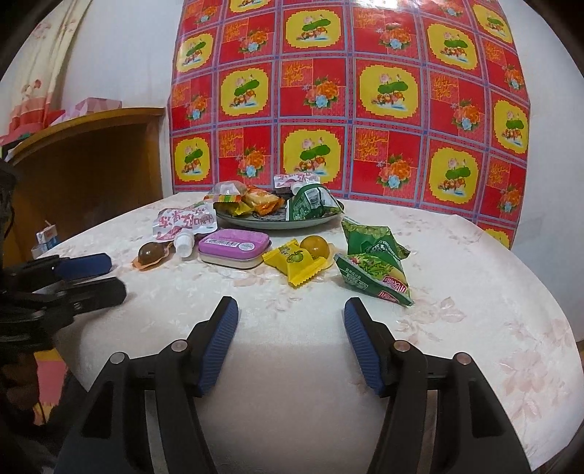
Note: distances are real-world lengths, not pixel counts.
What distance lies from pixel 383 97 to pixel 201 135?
40.5 cm

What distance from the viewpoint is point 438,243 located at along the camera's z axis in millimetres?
223

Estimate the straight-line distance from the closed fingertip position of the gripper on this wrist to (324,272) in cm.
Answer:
5.0

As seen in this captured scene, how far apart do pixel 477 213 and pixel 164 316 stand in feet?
1.774

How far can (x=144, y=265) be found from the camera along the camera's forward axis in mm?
166

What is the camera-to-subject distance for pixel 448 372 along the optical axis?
6.0 centimetres

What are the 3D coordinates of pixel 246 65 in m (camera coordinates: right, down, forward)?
(-0.098, -0.383, 0.359)

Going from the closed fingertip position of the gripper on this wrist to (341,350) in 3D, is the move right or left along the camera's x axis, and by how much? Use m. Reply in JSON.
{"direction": "right", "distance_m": 0.023}

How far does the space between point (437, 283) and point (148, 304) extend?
0.216 metres

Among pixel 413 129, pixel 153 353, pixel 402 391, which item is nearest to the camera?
pixel 402 391

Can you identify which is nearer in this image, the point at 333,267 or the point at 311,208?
the point at 333,267

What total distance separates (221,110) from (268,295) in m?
0.454

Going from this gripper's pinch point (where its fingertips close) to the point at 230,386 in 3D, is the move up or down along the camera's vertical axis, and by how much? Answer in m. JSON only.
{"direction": "down", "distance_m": 0.026}

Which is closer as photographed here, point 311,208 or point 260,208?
point 311,208

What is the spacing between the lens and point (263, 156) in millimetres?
442

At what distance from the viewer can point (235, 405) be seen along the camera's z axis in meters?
0.072

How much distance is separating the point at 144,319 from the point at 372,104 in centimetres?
45.4

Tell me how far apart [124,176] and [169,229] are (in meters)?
0.531

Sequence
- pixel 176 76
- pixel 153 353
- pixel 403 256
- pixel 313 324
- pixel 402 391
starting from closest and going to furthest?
1. pixel 402 391
2. pixel 153 353
3. pixel 313 324
4. pixel 403 256
5. pixel 176 76

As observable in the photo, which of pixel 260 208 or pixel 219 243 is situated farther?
pixel 260 208

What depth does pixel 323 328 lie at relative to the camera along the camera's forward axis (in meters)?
0.117

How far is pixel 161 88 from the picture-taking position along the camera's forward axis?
1.379ft

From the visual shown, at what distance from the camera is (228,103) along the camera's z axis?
0.408 metres

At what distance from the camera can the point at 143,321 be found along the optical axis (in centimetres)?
11.0

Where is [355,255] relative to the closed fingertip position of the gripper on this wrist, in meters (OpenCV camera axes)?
(0.039, -0.029, 0.011)

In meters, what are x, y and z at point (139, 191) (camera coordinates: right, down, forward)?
(-0.436, -0.151, 0.518)

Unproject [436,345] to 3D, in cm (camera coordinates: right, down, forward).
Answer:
(8.0, 5.6, 9.7)
